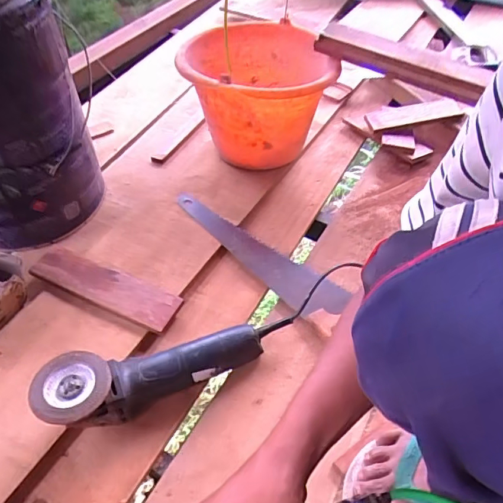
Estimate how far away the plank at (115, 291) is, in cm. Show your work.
Endpoints: (40, 257), (173, 317)
Actual size ≈ 23.0 cm
Size in pixels = √((173 - 40)² + (317 - 257)²) = 146 px
Focal length ≈ 460 px
Distance from the camera = focal length × actual size / size in pixels = 460 × 23.0 / 146 = 72.5 cm
